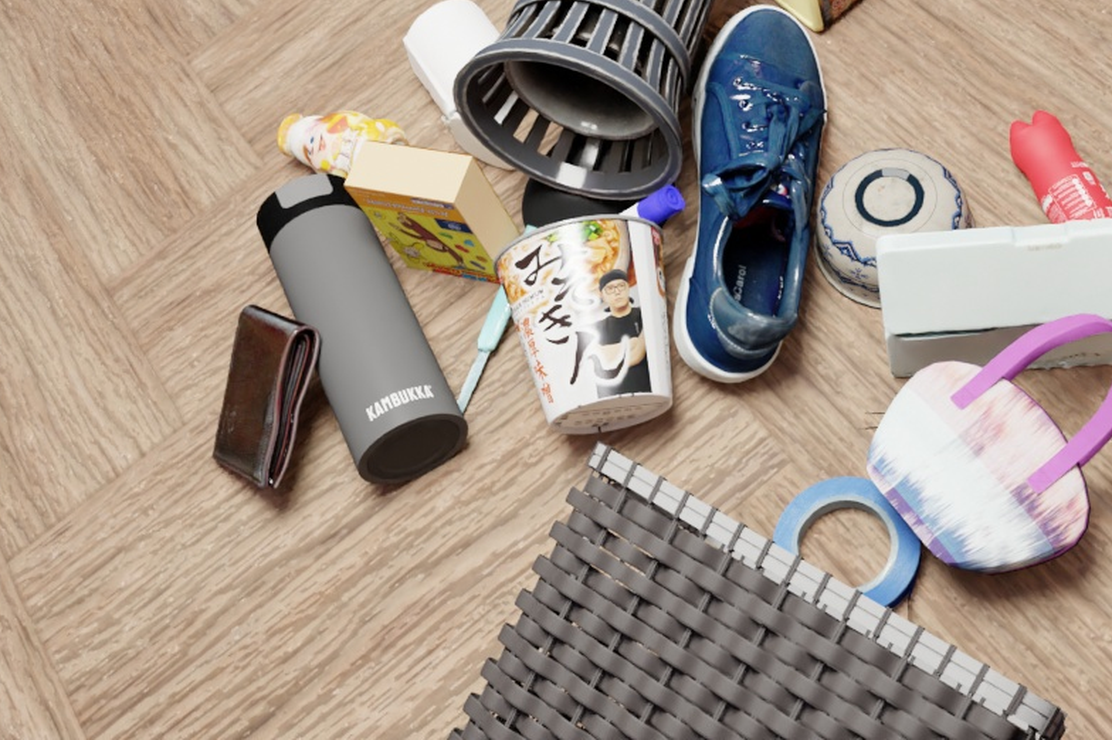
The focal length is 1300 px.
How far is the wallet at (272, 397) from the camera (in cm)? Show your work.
Edges: (283, 315), (247, 482)
Actual span across the view ≈ 12.5 cm
Span in the image = √((283 - 247)² + (482 - 315)²) = 171 px
Distance from the camera = focal length · actual span / span in the image = 1300 · 12.5 / 171 = 95.0 cm
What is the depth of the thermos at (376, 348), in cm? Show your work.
Edges: (288, 182), (423, 475)
Actual span across the view ≈ 24.0 cm
Span in the image = √((423 - 288)² + (475 - 182)²) = 323 px
Distance from the camera = focal length · actual span / span in the image = 1300 · 24.0 / 323 = 96.6 cm
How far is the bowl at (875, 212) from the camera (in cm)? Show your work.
Edges: (822, 273), (943, 164)
Actual span across the view ≈ 11.5 cm
Span in the image = √((943 - 822)² + (273 - 164)²) = 163 px
Distance from the camera = focal length · actual span / span in the image = 1300 · 11.5 / 163 = 91.7 cm
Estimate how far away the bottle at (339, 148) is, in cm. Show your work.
Edges: (277, 142), (407, 142)
Actual span across the view ≈ 10.7 cm
Span in the image = 407 - 277 = 130 px
Distance from the camera = focal length · actual span / span in the image = 1300 · 10.7 / 130 = 107.0 cm
